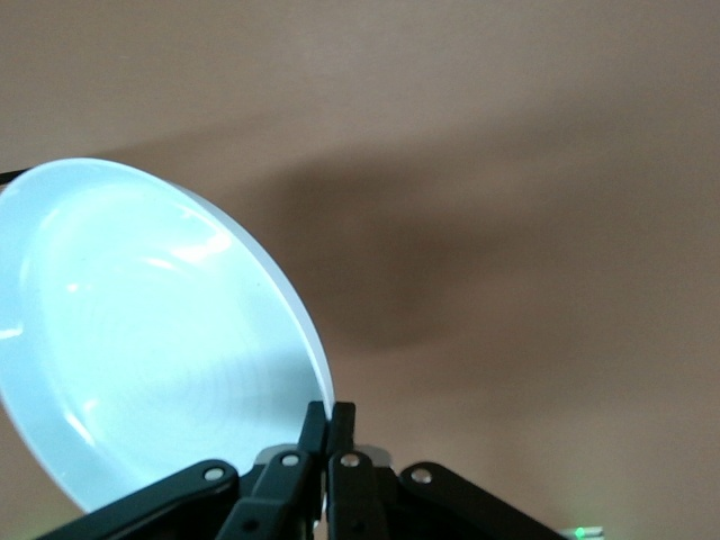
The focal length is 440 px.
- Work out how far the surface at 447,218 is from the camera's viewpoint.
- approx. 392 millimeters
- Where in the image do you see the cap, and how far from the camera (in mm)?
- not found
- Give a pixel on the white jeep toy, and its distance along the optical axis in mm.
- no white jeep toy visible
